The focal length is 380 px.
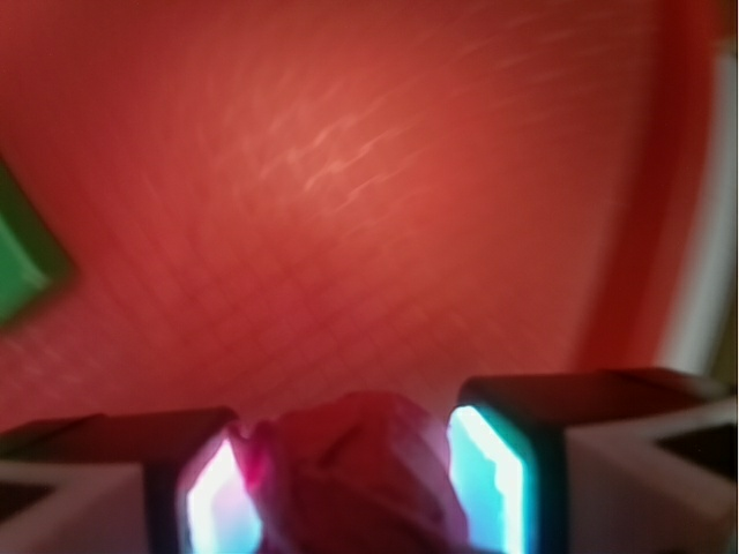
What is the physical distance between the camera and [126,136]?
0.091 meters

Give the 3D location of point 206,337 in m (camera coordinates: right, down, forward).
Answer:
(-0.039, 0.015, 0.102)

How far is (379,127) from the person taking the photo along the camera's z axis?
103 mm

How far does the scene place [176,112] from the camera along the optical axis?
0.093m

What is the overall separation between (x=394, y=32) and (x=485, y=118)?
35 millimetres

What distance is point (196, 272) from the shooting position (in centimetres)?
9.9

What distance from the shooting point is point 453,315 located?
115 millimetres

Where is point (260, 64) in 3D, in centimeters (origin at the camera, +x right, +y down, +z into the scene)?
(-2.3, -5.6, 9.5)

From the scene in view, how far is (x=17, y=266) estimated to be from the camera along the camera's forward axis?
8.2cm

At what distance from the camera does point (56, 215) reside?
0.296ft

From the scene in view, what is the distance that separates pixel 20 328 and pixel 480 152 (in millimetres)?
133

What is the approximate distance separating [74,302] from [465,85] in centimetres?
12.1

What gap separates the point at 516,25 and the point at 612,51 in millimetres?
33

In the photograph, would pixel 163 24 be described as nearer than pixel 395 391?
Yes

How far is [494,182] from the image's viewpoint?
0.111 metres

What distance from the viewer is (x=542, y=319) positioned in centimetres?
12.0

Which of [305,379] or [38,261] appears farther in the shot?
[305,379]

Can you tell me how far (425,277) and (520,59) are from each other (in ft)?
0.229

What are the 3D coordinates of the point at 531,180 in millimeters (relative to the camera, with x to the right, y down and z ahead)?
(55, -31, 113)

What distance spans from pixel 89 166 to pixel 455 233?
0.099 metres
